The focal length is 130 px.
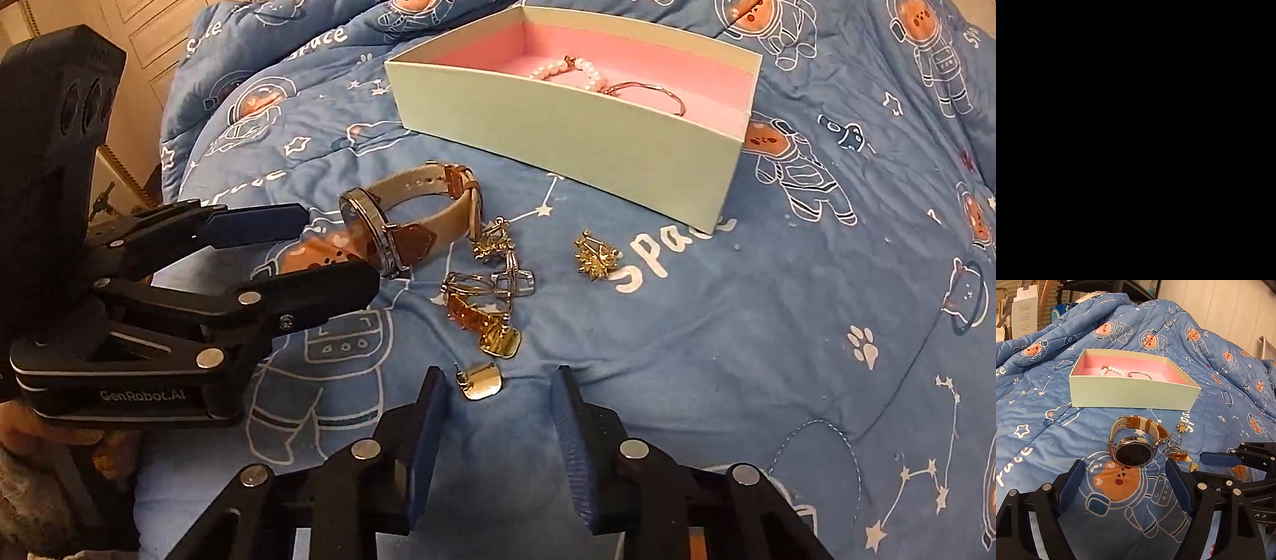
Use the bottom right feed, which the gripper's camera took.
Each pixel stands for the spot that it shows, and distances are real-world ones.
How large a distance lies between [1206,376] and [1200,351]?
11.4 centimetres

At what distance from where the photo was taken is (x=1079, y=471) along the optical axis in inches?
3.88

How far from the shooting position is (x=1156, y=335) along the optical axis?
1.172 ft

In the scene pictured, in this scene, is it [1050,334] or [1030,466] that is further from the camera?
[1050,334]

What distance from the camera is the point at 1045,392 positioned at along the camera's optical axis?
0.579ft

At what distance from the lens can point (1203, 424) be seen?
0.210m

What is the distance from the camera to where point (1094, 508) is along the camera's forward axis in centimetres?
8.6

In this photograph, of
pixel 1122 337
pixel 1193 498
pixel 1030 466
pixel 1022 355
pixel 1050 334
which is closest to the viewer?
pixel 1193 498

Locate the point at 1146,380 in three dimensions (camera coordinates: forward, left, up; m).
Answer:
(0.167, -0.014, 0.052)

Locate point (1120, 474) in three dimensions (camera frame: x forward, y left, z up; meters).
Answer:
(0.117, 0.014, -0.052)

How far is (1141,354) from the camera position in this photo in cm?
28.1

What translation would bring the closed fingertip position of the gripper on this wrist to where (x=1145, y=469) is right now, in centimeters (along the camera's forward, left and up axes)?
(-0.1, -2.1, -1.1)

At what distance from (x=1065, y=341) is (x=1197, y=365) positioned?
0.443 m

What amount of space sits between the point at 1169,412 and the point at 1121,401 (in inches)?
3.19

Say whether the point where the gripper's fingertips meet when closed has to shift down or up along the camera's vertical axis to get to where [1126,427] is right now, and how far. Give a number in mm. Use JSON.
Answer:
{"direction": "up", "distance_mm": 30}

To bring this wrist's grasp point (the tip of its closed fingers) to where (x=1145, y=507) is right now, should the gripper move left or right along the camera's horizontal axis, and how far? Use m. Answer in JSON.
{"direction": "right", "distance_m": 0.021}

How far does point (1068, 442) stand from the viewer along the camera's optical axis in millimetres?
128

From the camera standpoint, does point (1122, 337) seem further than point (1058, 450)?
Yes

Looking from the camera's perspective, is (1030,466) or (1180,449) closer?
(1030,466)

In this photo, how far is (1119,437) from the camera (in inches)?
5.99

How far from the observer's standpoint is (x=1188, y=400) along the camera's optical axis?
0.682 feet

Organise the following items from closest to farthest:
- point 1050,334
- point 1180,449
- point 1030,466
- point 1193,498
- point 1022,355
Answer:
point 1193,498 → point 1030,466 → point 1180,449 → point 1022,355 → point 1050,334

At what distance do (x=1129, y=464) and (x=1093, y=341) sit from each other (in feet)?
1.070

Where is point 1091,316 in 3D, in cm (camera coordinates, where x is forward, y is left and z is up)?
(27.8, 11.9, 30.2)

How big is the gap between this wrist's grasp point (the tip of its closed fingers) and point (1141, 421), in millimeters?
54

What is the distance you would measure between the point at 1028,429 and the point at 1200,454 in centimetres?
22.1

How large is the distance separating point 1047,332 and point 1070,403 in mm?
286
